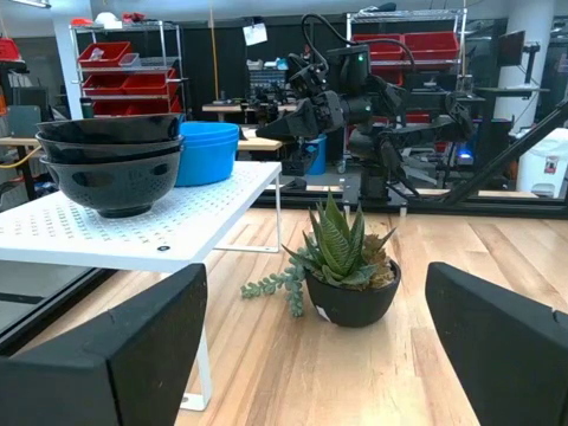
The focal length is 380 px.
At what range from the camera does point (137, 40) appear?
4.554 metres

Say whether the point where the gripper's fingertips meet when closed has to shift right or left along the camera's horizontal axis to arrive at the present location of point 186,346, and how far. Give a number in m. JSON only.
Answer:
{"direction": "left", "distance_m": 0.033}

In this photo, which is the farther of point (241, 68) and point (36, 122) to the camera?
point (241, 68)

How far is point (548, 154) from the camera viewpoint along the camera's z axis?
3481 millimetres

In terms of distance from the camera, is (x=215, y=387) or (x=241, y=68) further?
(x=241, y=68)

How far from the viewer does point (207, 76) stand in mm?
4618

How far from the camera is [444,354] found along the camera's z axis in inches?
14.57

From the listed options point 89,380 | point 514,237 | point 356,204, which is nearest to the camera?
point 89,380

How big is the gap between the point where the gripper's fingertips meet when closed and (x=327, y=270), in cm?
27.2

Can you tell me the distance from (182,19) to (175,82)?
0.775 m

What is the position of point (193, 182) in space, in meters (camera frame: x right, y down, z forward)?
(-0.105, -0.035, 0.447)

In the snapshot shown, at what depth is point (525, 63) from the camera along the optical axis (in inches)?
151.65

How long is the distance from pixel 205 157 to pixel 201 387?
0.244 m

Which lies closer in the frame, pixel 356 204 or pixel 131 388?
pixel 131 388

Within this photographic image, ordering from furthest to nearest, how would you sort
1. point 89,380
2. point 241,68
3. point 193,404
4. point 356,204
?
point 241,68, point 356,204, point 193,404, point 89,380

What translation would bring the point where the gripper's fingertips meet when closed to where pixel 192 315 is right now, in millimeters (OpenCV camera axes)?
(-33, 4, -18)

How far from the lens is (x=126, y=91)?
4277mm

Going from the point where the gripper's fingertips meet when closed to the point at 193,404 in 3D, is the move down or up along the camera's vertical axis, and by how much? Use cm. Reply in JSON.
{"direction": "down", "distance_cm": 13.8}

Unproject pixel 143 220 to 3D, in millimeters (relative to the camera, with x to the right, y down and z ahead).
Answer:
(-123, 7, 335)

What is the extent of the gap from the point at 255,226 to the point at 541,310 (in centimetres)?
64.7

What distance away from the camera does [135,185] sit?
310 mm

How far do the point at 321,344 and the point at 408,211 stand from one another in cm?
46.0

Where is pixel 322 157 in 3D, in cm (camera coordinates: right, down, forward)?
(34.4, -49.0, 343.6)

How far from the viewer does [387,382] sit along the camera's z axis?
13.26 inches

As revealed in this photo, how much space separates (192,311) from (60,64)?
221.53 inches

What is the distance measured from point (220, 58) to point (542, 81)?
11.619 ft

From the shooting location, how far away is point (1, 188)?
273.2 centimetres
